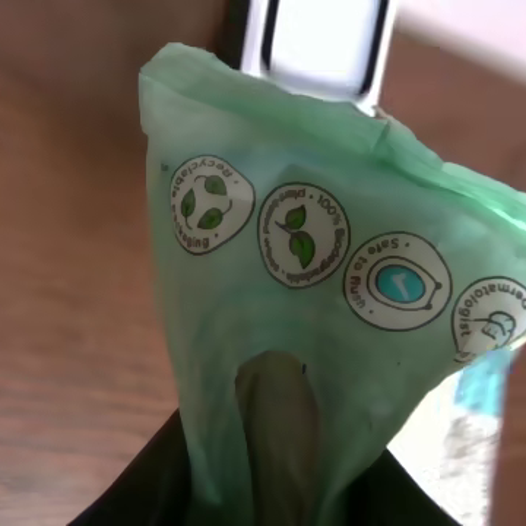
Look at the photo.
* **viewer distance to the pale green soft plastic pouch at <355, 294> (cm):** 8.0
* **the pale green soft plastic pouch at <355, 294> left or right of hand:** right
